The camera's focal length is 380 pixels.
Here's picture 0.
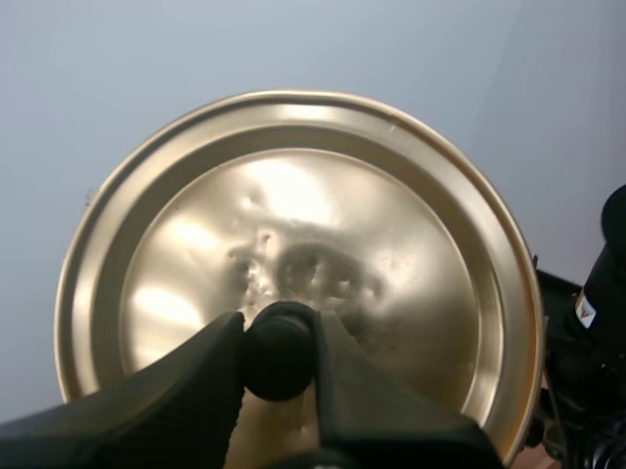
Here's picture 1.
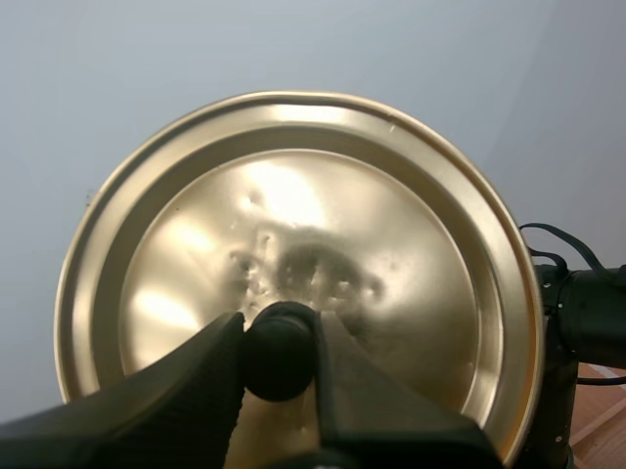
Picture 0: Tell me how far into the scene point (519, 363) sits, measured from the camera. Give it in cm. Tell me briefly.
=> That's 12.8 cm.
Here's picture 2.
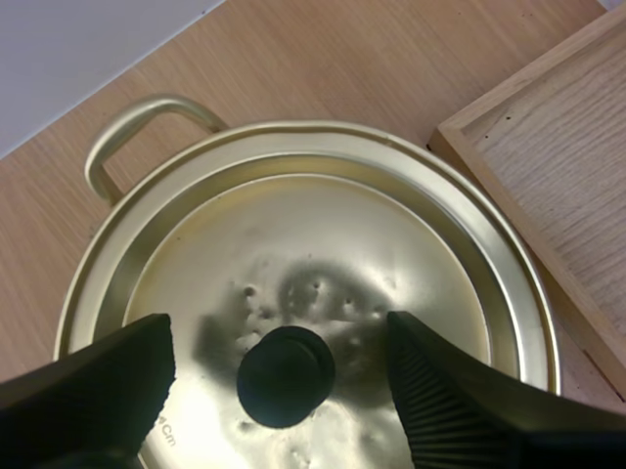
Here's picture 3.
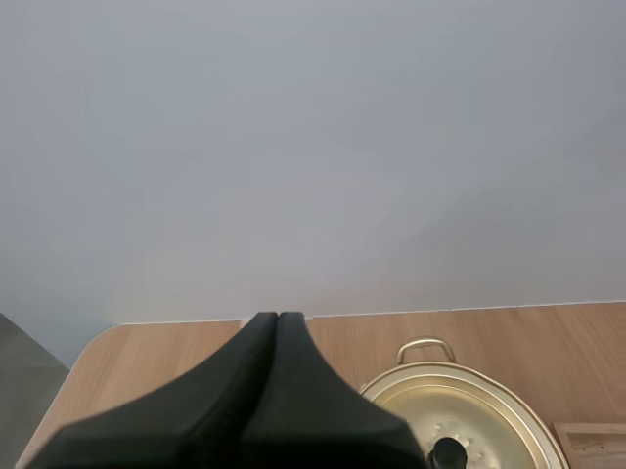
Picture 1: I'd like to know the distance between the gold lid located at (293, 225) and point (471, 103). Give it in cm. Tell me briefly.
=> approx 39.5 cm
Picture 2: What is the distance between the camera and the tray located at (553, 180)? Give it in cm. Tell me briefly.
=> It's 19.2 cm away.
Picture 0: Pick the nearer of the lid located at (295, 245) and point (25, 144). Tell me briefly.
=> The lid located at (295, 245) is nearer the lens.
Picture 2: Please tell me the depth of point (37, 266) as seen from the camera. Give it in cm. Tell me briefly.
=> Maybe 22.6 cm.
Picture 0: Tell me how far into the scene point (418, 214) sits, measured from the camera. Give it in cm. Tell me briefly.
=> I'd say 14.0 cm.
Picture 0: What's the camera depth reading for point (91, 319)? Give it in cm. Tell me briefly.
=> Estimated at 14.0 cm.
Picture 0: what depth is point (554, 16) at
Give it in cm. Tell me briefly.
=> Approximately 48.3 cm.
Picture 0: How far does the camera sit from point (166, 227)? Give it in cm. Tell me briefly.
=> Roughly 14.8 cm from the viewpoint.
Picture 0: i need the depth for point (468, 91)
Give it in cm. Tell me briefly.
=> The depth is 46.9 cm.
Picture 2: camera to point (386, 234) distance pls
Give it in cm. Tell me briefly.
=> 13.7 cm, roughly.
